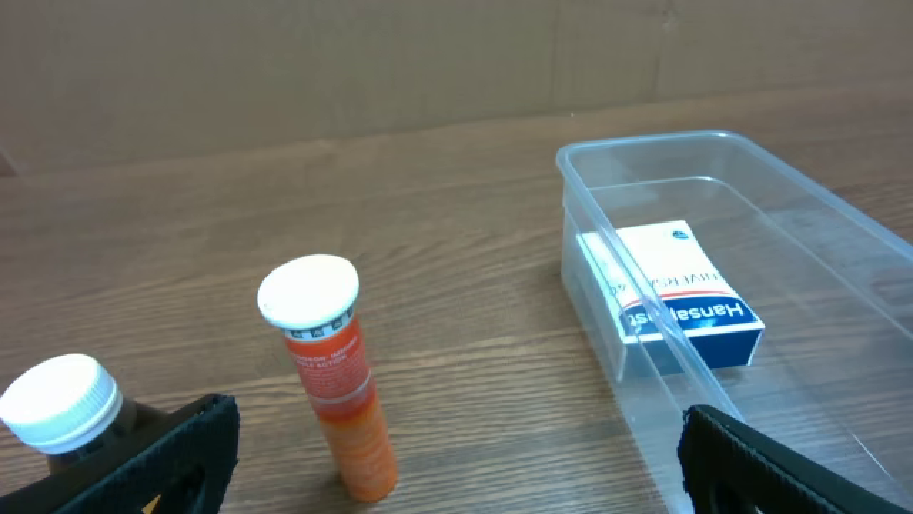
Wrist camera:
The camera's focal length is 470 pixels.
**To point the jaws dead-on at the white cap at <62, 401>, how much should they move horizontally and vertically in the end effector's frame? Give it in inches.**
The gripper should go 5.3 inches to the left and 1.6 inches down.

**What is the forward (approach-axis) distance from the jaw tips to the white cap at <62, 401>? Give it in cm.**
4.8 centimeters more.

